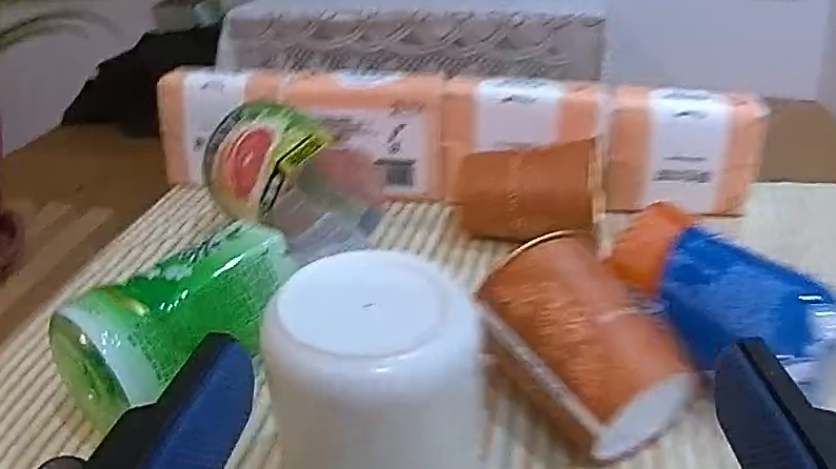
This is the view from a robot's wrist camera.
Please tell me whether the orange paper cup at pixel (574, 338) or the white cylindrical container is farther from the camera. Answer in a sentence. As for the orange paper cup at pixel (574, 338) and the white cylindrical container, the farther away is the orange paper cup.
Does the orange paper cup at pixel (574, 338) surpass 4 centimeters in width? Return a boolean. True
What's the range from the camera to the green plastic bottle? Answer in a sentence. The green plastic bottle has a depth from the camera of 22.2 centimeters.
